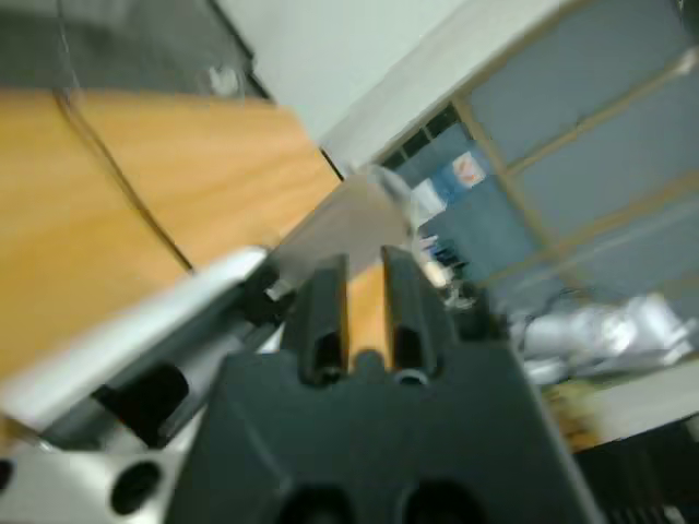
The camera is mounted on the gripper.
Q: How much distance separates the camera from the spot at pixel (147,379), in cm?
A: 16.8
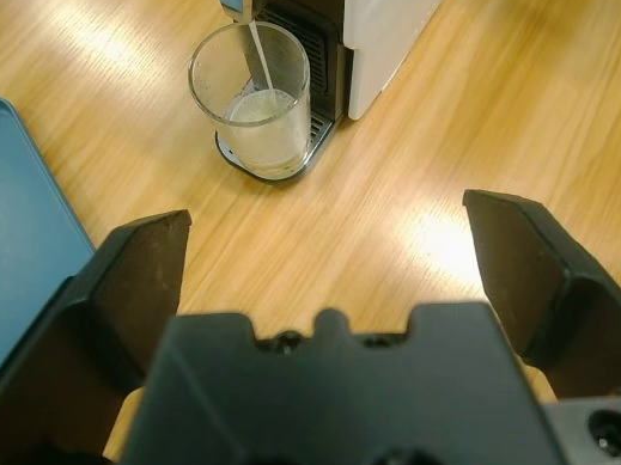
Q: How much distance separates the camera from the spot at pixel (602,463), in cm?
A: 4.1
